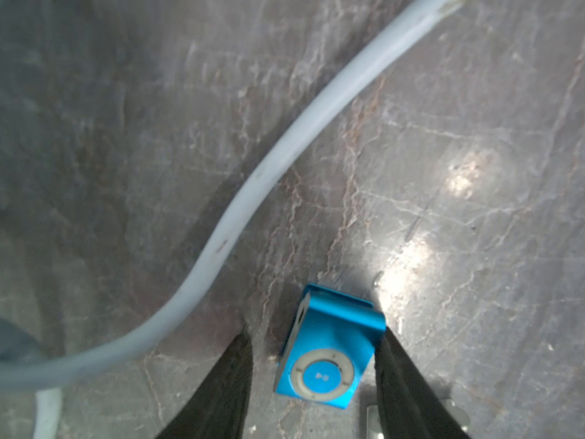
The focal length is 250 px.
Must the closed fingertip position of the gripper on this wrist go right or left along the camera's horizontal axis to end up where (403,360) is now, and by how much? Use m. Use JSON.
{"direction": "right", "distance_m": 0.027}

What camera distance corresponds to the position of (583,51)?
0.06 metres

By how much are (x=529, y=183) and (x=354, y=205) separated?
59 mm

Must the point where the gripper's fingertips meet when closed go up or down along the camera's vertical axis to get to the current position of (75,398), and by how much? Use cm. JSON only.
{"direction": "down", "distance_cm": 2.3}

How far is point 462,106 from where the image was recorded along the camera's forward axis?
70mm

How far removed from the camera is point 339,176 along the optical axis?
0.08 meters

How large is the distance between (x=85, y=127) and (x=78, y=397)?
0.351 ft

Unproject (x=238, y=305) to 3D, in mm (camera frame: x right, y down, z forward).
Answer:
(-20, 30, 96)

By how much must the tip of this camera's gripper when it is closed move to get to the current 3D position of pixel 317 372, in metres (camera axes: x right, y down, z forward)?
(0.001, 0.002, -0.008)

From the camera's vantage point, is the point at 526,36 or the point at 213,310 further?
the point at 213,310

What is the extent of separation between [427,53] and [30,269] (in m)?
0.15

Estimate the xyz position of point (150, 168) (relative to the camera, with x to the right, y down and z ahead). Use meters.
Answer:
(-0.045, -0.015, 0.082)

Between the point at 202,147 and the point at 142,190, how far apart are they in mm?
24

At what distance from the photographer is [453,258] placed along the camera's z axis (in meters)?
0.09

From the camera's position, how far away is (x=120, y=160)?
0.268ft

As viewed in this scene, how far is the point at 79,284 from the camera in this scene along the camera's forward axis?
0.315 feet

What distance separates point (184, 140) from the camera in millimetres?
78

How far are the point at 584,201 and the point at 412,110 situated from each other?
68mm

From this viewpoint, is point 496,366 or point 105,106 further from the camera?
point 496,366

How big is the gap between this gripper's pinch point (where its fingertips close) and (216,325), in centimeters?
3.8

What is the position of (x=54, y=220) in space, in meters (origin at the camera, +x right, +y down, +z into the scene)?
(-0.080, 0.000, 0.089)

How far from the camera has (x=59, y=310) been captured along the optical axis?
10.0 centimetres

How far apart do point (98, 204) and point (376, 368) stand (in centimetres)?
11.4

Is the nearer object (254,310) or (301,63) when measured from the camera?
(301,63)

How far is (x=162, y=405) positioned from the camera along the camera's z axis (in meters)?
0.11
